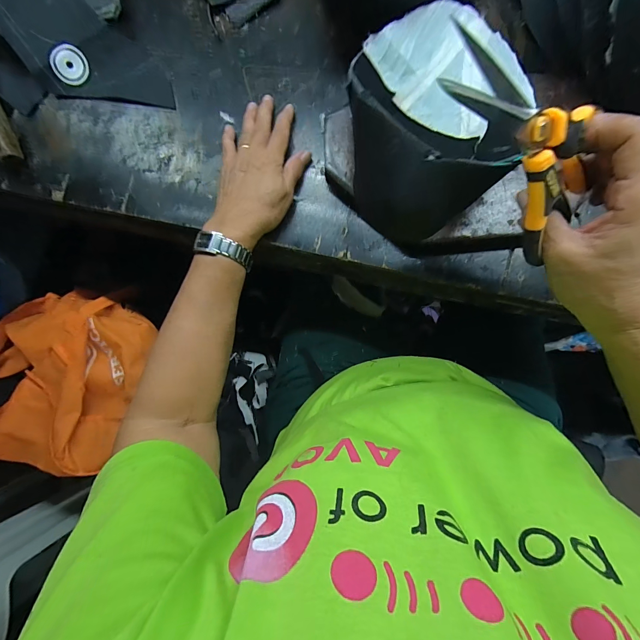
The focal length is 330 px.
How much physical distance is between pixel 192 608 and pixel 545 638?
0.16m

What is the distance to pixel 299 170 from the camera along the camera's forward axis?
0.36 m

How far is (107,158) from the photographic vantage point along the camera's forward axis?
39.6 cm

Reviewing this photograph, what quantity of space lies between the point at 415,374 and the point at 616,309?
0.639ft

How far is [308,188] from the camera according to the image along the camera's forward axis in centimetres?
37.4

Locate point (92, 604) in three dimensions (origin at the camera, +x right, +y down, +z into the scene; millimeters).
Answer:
(-111, 139, 159)

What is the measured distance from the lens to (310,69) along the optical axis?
0.39 meters

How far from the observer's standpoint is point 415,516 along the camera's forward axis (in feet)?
0.61

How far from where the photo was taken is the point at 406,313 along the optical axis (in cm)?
106.0

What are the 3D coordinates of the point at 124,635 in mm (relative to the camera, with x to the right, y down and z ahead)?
(-86, 139, 144)

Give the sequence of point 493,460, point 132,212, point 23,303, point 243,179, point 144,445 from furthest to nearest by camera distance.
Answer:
1. point 23,303
2. point 132,212
3. point 243,179
4. point 144,445
5. point 493,460

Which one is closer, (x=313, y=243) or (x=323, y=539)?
(x=323, y=539)

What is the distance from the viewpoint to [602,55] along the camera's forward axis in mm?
296

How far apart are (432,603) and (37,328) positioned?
64.3 cm

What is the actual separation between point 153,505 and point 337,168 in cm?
34.0

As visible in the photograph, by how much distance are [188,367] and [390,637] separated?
0.801ft

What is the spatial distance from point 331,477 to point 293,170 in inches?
11.90

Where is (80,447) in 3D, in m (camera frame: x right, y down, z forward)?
(-0.385, 0.206, 0.525)

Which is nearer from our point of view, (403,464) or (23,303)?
(403,464)

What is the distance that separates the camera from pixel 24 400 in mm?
536

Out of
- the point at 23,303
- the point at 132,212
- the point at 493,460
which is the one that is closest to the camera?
the point at 493,460

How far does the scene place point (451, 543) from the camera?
6.79 inches

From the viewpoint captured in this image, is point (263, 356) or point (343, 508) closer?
point (343, 508)
